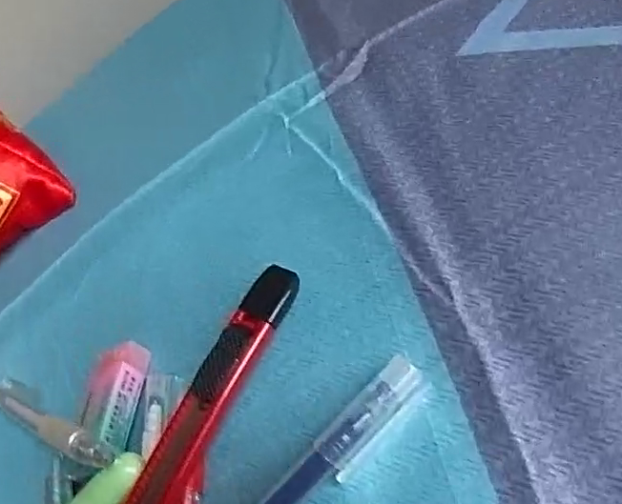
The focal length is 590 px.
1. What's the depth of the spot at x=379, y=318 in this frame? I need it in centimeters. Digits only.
15.9
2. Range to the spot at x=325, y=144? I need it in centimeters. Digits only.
20.3
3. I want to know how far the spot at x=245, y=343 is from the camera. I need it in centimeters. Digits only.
16.6
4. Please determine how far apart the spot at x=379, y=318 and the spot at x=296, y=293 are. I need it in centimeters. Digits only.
2.9
